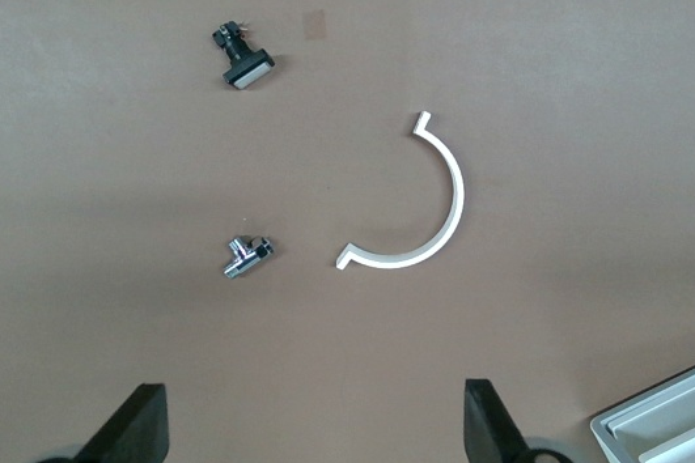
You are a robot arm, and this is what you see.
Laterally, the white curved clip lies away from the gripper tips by 1.3 centimeters right.
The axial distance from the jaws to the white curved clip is 39.3 centimeters.
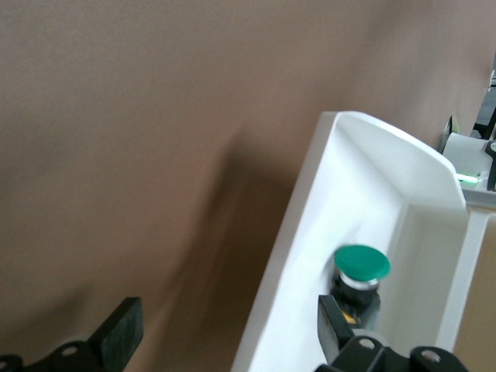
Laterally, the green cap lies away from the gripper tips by 9.2 centimeters right.
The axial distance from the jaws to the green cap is 5.7 centimeters.
